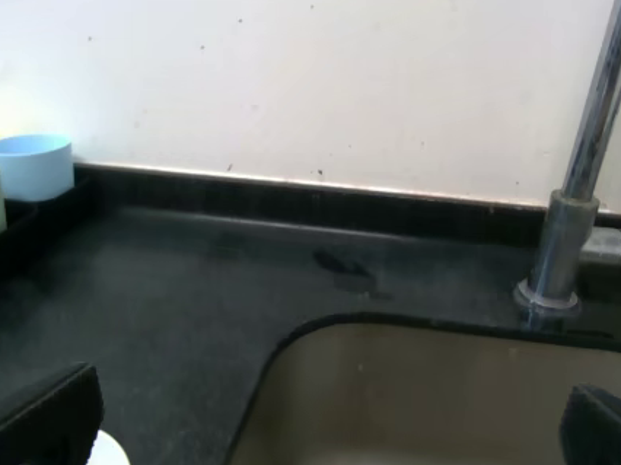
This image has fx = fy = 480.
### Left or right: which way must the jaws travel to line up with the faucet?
right

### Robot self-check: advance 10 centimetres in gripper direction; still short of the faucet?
yes

